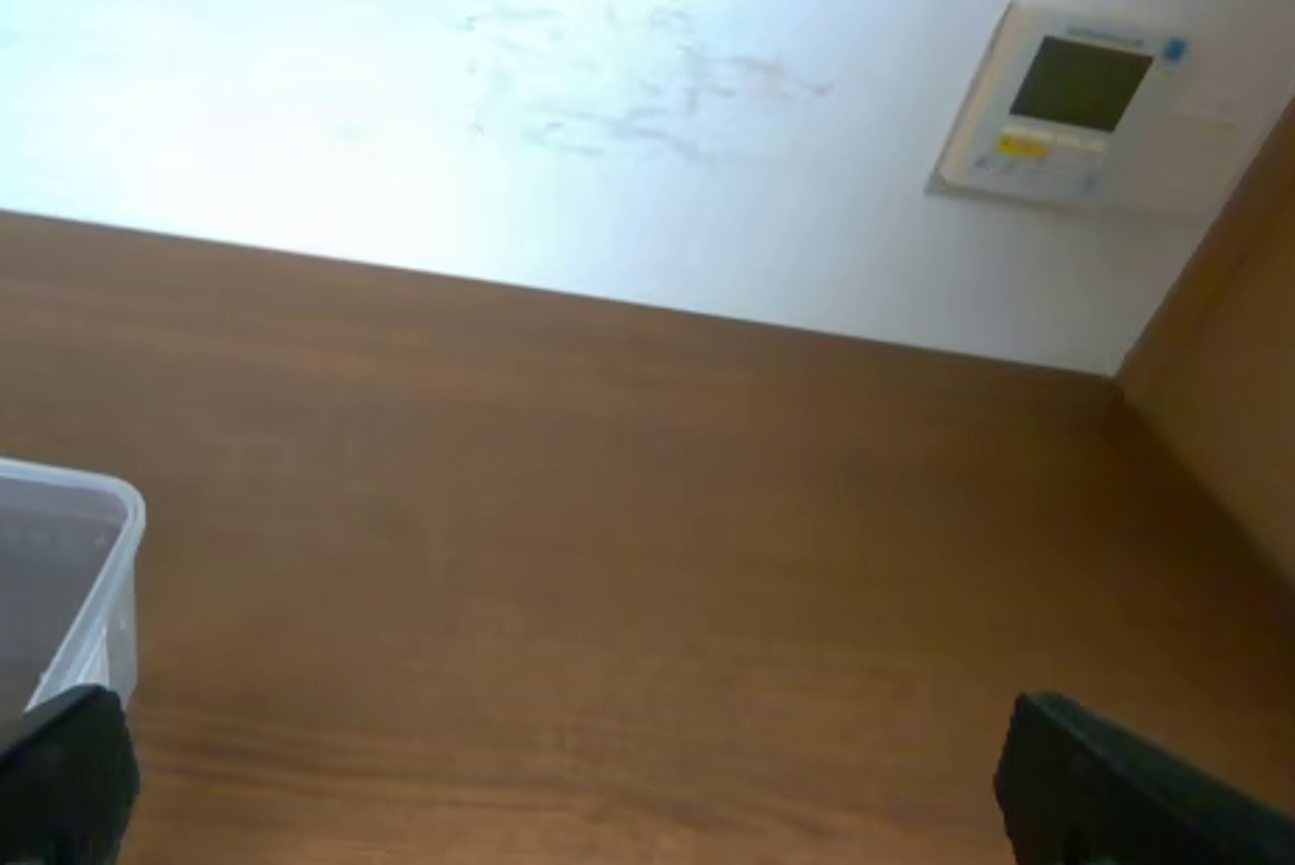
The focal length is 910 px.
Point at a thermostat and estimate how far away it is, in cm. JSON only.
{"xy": [1078, 79], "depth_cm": 60.3}
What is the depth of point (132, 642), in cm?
34.6
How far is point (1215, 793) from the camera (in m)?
0.07
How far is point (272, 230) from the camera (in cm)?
66.1
